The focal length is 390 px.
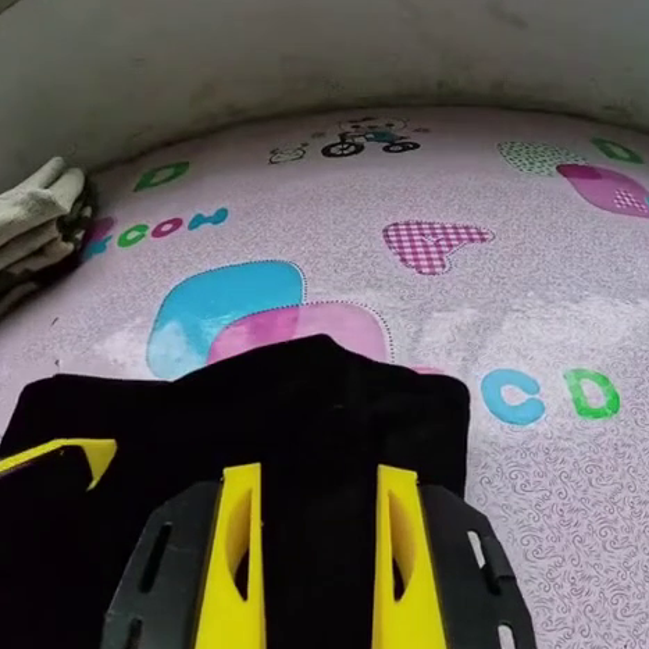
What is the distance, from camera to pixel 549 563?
160 mm

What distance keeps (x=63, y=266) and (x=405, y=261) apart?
1.335 feet

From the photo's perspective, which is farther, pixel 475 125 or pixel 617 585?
pixel 475 125

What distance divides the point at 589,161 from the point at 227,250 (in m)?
0.508

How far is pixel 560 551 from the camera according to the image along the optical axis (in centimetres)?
16.3

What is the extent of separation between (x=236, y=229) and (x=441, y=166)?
10.08 inches

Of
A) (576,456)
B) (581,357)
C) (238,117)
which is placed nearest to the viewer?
(576,456)

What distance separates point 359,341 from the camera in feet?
0.930

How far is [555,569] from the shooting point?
0.157m

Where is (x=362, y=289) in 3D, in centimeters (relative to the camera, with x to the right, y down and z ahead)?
(3.0, -2.9, 32.2)

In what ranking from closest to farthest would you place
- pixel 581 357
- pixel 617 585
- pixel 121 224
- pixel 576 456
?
pixel 617 585
pixel 576 456
pixel 581 357
pixel 121 224

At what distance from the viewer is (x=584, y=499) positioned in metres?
0.182

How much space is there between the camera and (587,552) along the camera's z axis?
0.160m

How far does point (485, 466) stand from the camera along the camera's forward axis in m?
0.205

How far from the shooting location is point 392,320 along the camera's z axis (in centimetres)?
29.4

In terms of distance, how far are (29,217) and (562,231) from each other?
57.2 centimetres

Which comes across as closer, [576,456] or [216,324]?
[576,456]

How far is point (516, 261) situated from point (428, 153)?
9.48 inches

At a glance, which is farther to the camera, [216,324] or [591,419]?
[216,324]

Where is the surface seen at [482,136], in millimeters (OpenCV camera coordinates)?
(223, -290, 540)

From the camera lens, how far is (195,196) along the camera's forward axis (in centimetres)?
50.5

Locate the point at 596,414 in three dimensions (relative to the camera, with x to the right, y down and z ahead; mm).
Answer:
(182, 46, 219)

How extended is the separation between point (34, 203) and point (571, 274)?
561 mm
